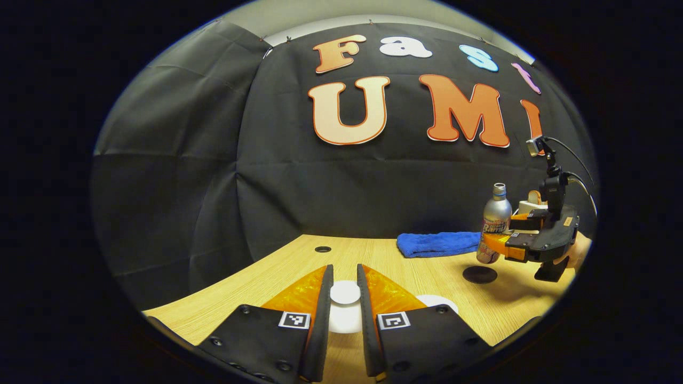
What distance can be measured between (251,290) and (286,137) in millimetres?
609

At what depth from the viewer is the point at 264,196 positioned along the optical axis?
65.4cm

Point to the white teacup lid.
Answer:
[345, 293]

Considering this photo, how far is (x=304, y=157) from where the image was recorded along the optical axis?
62.7 centimetres

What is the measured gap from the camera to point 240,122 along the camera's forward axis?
593mm

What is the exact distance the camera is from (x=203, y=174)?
1.465ft

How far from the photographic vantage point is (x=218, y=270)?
1.519 ft

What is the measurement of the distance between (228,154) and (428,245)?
81.7 cm

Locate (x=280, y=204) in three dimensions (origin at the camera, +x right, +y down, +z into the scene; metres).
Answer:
(-0.251, 0.043, 0.664)

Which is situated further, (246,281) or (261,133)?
(261,133)

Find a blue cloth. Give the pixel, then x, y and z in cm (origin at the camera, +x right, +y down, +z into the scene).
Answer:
[437, 244], at (30.4, 17.7, 46.4)

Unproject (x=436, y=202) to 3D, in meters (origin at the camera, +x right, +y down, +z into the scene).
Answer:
(0.335, 0.029, 0.545)

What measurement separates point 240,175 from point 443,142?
2.612 ft

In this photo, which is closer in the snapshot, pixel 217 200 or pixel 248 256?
pixel 217 200

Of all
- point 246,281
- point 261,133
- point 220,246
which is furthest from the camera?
point 261,133

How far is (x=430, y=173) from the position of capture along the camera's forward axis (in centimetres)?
53.0

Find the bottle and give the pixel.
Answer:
(497, 213)

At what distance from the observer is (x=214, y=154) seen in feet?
1.60

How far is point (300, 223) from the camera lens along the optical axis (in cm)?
68.0

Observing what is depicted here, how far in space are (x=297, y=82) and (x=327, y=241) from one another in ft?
2.57

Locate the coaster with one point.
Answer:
(479, 274)
